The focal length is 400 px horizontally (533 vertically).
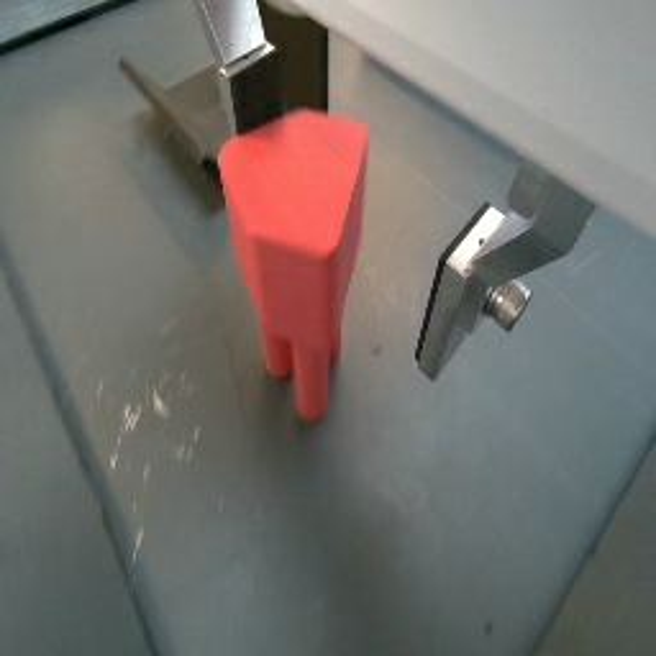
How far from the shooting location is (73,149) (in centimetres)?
30.7

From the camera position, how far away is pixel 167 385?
215 millimetres

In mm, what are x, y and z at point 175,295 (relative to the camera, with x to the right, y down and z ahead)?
(-88, -14, 242)

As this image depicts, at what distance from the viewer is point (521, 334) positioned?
0.226 metres

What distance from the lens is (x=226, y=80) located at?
0.125 metres

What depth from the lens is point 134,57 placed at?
367 millimetres

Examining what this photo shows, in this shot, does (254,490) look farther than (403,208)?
No

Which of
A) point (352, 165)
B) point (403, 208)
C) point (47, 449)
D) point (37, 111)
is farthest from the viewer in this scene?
point (37, 111)

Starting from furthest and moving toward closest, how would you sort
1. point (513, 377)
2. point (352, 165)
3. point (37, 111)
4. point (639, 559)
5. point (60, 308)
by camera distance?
point (37, 111)
point (60, 308)
point (513, 377)
point (639, 559)
point (352, 165)

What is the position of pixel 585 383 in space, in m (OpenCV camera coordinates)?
(0.142, 0.022, 0.212)

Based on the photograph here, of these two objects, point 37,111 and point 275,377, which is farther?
point 37,111

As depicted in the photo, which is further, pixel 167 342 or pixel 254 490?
pixel 167 342

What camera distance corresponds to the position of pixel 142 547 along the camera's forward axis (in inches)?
7.05

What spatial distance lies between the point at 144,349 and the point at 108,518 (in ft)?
0.231

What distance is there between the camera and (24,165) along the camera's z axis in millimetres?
300

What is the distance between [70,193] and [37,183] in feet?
0.096

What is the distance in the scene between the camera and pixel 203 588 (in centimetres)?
17.1

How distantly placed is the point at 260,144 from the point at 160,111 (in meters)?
0.171

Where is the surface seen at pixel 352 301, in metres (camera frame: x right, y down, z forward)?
(0.019, -0.012, 0.239)

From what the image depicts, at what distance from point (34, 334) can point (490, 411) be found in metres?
0.258

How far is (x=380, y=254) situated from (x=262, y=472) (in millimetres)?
126

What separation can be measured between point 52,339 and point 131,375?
5.5cm

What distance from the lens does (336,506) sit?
0.186 m
